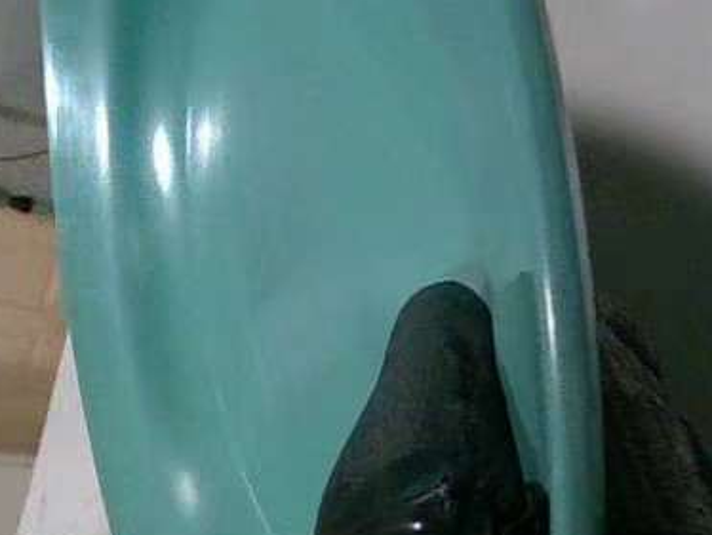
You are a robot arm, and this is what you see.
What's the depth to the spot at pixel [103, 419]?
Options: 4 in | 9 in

9 in

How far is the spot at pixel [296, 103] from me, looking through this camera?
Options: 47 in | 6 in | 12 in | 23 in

6 in

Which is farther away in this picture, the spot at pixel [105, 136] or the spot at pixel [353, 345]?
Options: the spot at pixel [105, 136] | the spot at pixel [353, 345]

the spot at pixel [105, 136]

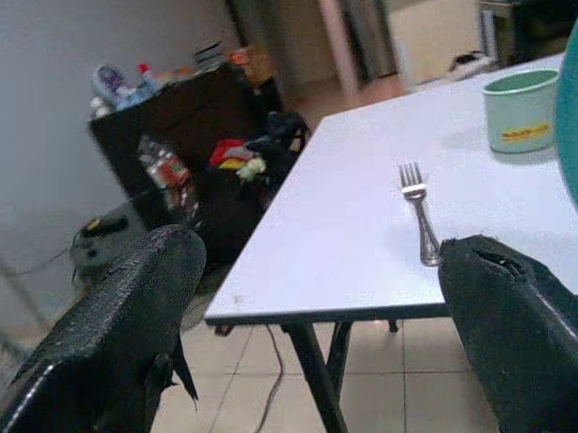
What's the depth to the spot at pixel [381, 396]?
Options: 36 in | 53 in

36 in

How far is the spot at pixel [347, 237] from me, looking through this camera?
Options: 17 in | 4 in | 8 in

17 in

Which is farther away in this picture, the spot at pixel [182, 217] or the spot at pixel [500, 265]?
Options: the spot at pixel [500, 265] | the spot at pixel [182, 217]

the spot at pixel [182, 217]

